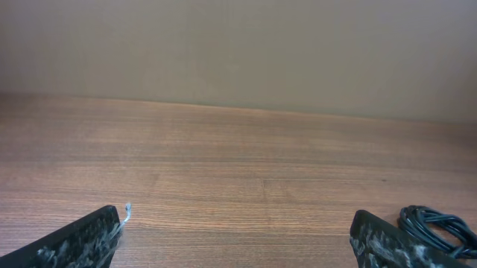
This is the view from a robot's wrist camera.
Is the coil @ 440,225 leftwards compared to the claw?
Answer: No
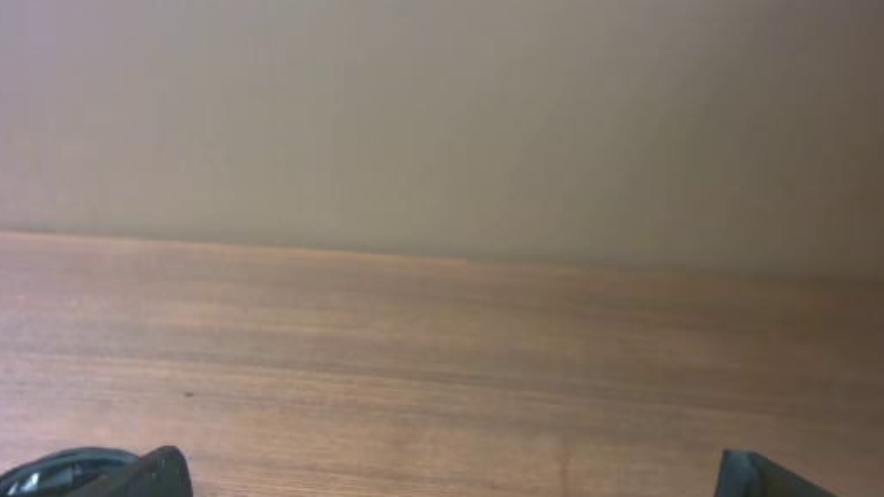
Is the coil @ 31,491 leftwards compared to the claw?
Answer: Yes
